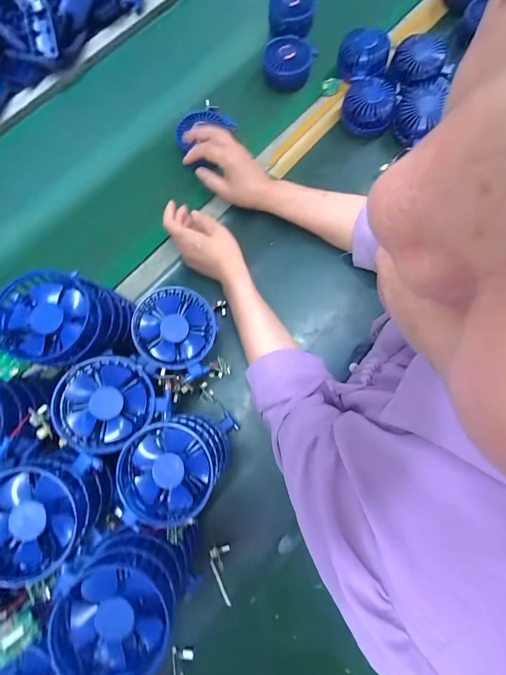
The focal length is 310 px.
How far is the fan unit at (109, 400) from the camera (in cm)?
31.7
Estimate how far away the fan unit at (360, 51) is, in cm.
55.1
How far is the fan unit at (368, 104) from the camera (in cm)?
53.7
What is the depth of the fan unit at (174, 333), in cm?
36.8
